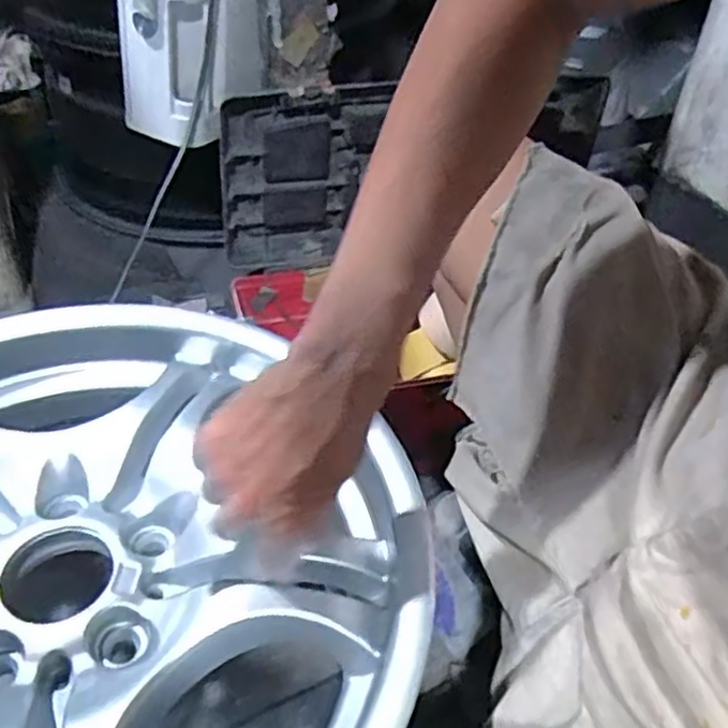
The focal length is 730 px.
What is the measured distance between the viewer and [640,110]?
1.128 metres

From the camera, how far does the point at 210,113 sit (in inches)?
27.41

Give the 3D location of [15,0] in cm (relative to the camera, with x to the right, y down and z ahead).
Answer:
(-52.7, -55.0, 106.0)

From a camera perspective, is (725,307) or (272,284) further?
(272,284)

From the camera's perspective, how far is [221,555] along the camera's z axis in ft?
1.519

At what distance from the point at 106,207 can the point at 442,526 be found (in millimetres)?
691

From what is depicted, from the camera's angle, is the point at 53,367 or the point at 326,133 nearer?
the point at 53,367

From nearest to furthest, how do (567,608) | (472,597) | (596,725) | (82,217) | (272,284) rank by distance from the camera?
(596,725) < (567,608) < (472,597) < (272,284) < (82,217)

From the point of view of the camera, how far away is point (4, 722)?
0.402m

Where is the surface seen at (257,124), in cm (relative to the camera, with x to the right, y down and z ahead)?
(-10.3, -23.2, 69.3)

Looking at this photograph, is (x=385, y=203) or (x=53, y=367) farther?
(x=53, y=367)

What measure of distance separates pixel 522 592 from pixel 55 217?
89.0cm

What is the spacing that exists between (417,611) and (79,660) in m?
0.194

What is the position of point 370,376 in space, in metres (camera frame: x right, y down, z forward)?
(0.003, 0.006, 0.387)

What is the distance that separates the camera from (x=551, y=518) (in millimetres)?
453

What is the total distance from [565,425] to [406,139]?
0.221 m

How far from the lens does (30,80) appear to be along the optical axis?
46.06 inches

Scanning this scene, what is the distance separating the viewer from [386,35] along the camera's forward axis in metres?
1.419

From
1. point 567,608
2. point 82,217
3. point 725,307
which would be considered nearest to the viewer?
point 567,608

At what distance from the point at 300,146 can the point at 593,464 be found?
43.1 cm

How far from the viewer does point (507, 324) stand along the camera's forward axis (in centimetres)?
51.5

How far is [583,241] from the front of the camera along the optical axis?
496 millimetres

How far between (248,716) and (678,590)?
1.327ft
